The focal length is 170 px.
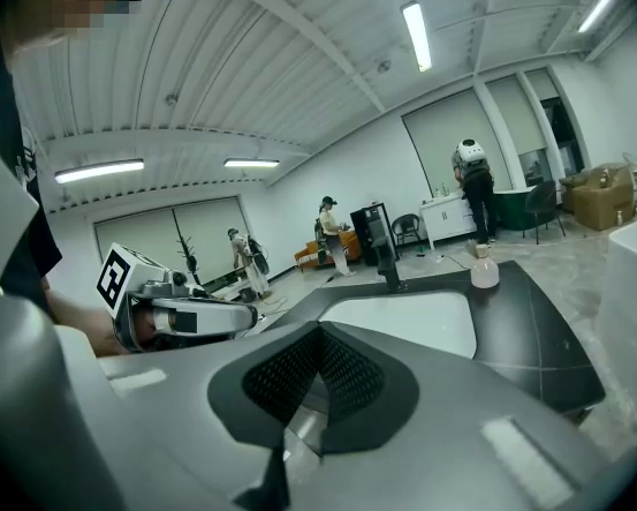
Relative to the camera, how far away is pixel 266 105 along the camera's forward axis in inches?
72.73

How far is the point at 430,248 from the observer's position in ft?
8.720

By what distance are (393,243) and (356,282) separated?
910mm

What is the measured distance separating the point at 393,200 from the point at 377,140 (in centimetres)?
126.8

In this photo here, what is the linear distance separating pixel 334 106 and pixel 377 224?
2.140 meters

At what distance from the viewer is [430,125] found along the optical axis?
2.324m

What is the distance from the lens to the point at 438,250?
2.422m

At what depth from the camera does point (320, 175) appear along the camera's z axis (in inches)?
153.81

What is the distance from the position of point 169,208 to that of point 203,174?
3.621ft

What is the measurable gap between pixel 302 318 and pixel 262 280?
3125 millimetres

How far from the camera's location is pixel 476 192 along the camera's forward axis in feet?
5.777

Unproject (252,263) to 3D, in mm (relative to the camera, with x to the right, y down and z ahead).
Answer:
(-1318, 173, 3399)

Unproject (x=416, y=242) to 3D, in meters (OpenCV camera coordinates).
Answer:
(1.918, -0.225, 3.117)

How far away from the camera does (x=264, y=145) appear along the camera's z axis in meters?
2.728

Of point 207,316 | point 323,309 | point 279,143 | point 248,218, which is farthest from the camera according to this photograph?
point 248,218

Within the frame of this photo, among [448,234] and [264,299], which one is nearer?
[448,234]

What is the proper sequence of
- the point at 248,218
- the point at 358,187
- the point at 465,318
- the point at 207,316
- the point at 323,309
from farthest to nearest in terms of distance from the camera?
1. the point at 248,218
2. the point at 358,187
3. the point at 323,309
4. the point at 465,318
5. the point at 207,316

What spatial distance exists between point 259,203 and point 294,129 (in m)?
2.519

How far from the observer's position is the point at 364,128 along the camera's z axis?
2962 mm

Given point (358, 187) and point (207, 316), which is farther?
point (358, 187)

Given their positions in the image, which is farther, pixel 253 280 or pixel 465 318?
pixel 253 280

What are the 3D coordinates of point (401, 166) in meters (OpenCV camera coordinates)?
(1.597, -1.690, 2.880)

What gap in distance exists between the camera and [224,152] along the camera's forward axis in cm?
264.4
